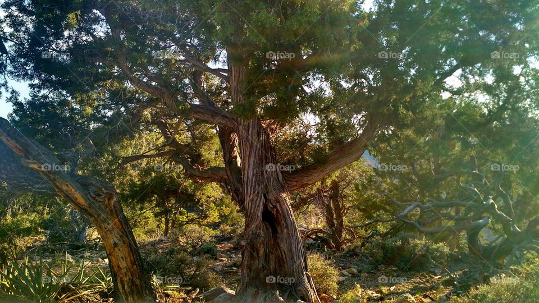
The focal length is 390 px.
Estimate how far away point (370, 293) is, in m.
8.13
